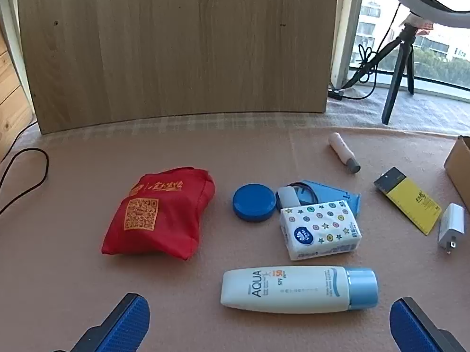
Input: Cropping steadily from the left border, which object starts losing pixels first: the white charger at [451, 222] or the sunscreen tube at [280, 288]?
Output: the sunscreen tube
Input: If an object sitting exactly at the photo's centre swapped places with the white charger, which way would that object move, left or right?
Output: right
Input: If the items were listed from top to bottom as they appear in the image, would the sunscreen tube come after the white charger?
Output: yes
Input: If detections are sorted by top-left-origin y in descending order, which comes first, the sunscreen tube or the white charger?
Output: the sunscreen tube
